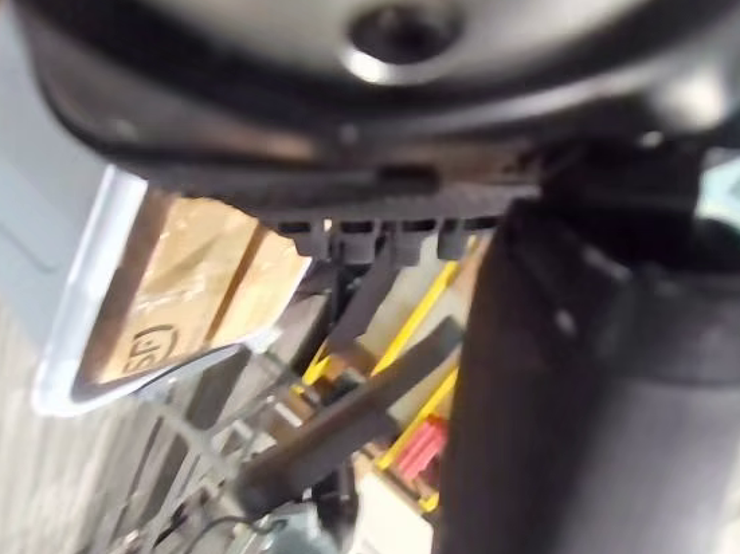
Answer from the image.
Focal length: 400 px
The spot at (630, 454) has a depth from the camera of 4.4 centimetres.
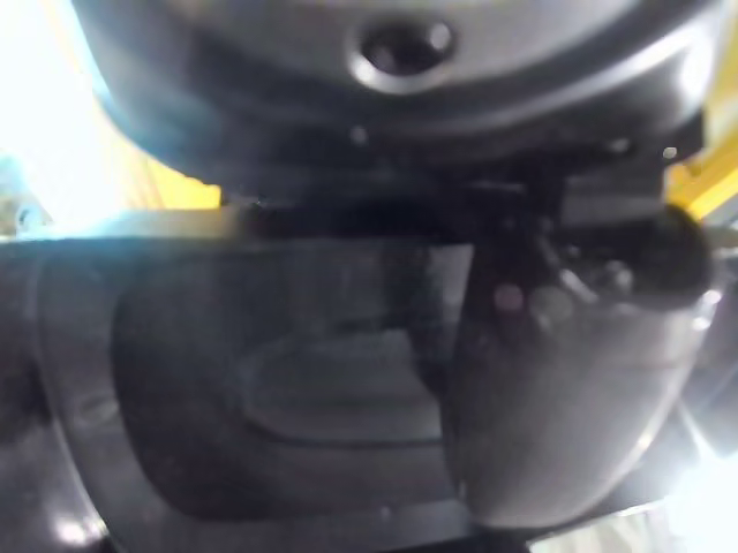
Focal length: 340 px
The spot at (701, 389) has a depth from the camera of 14.3 centimetres.
